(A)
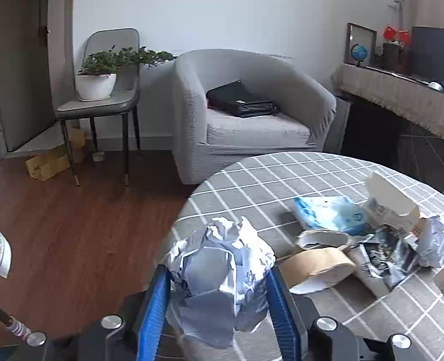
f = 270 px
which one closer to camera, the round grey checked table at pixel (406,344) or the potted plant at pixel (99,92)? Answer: The round grey checked table.
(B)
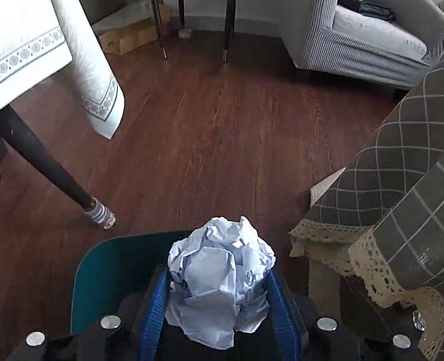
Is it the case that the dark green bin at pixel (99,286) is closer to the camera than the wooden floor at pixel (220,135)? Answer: yes
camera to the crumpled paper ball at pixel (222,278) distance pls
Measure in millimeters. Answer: I'd estimate 99 millimetres.
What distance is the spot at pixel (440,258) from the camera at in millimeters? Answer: Close to 146 millimetres.
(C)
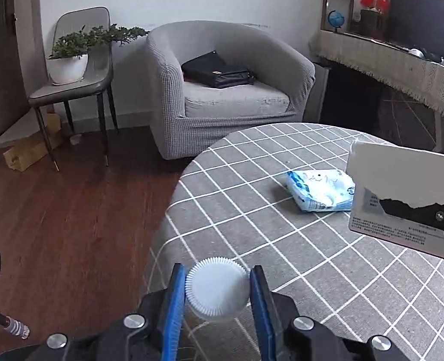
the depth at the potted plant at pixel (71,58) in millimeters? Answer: Roughly 1022 millimetres.
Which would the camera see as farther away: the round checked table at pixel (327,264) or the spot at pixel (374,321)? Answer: The round checked table at pixel (327,264) is farther.
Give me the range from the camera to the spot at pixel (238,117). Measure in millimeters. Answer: 1083 millimetres, roughly.
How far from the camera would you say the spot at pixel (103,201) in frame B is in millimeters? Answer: The camera is 656 millimetres from the spot at pixel (103,201) in frame B.
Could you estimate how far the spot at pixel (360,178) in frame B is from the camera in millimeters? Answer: I'd estimate 356 millimetres.
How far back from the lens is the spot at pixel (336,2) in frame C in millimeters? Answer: Looks like 1351 millimetres.
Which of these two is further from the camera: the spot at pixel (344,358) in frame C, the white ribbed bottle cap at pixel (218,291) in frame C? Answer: That's the white ribbed bottle cap at pixel (218,291) in frame C.
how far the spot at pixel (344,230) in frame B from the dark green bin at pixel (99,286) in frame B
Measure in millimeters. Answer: 387 millimetres or so.
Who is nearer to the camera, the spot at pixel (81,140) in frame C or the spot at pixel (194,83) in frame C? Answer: It's the spot at pixel (194,83) in frame C.
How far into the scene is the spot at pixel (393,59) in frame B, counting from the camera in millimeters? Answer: It's about 830 millimetres away.
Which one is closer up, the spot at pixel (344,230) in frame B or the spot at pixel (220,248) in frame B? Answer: Going with the spot at pixel (220,248) in frame B.
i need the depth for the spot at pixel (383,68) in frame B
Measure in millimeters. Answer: About 873 millimetres from the camera.
